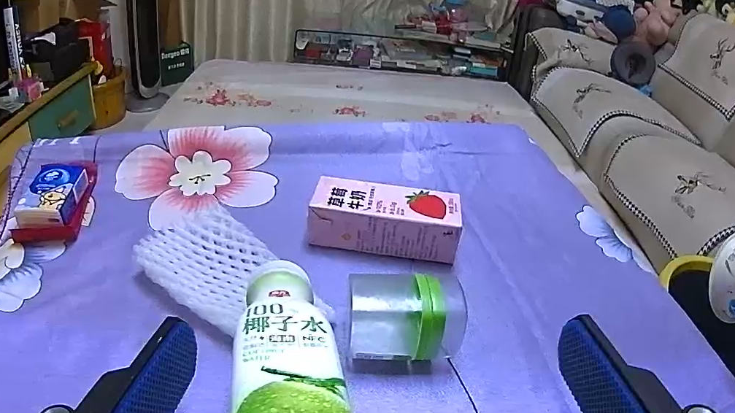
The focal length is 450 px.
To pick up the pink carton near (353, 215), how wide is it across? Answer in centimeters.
Approximately 5.8 cm.
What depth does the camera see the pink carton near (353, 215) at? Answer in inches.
Approximately 13.8 in.
